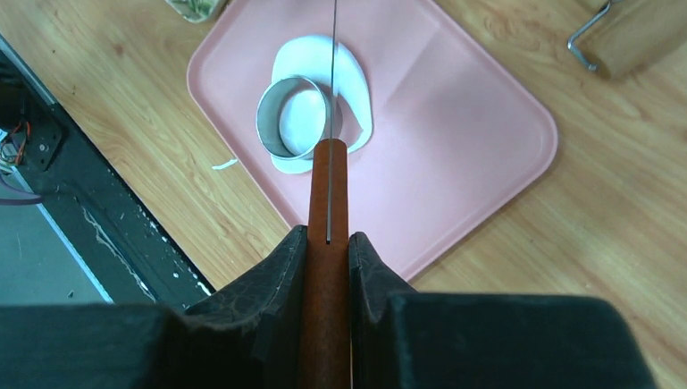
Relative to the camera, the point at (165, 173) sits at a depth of 43.0 cm.
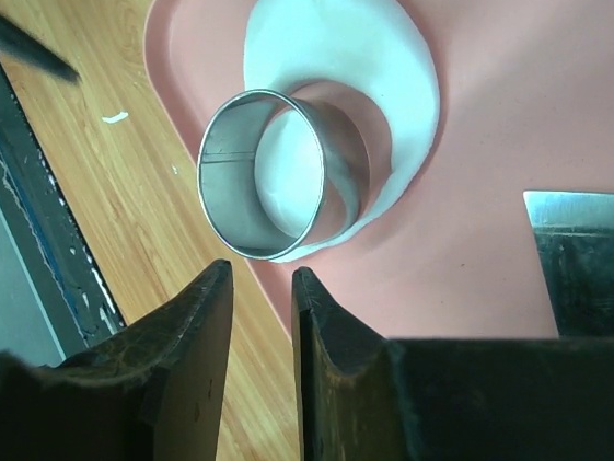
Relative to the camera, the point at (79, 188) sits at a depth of 36.4 cm.
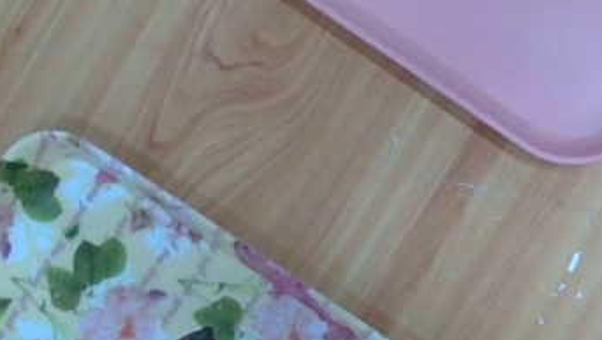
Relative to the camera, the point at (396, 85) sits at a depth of 29.7 cm.
